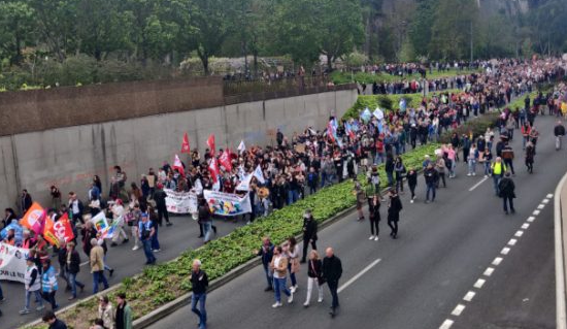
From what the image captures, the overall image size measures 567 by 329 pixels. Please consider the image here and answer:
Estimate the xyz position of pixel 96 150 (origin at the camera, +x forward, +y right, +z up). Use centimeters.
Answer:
(2623, -846, 65)

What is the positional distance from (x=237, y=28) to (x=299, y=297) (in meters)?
37.5

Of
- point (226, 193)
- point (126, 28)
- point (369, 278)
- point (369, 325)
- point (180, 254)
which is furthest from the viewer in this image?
point (126, 28)

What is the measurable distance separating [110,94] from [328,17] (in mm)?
34013

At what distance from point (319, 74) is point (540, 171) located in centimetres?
2255

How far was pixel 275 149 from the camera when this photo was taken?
34.0m

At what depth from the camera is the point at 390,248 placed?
18093 mm

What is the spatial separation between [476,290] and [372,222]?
5203mm

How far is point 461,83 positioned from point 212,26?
79.9 feet

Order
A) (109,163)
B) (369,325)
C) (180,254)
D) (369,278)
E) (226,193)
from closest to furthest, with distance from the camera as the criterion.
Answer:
(369,325) < (369,278) < (180,254) < (226,193) < (109,163)

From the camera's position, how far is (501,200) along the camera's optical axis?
23.0 metres

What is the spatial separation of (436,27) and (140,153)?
6023 centimetres

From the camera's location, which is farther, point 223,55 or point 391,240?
point 223,55

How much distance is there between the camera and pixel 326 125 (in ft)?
147

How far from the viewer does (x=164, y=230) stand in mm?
21938

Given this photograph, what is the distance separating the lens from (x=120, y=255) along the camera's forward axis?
1919 centimetres

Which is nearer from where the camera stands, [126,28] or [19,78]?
[19,78]

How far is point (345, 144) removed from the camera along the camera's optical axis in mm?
31689

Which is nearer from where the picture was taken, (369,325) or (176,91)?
(369,325)

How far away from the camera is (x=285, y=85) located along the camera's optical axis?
40565 mm

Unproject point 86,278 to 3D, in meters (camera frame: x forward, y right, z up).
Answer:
(17.08, -5.82, -3.37)

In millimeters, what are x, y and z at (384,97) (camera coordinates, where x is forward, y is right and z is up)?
(48864, 8338, 5565)

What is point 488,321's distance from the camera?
1279 centimetres
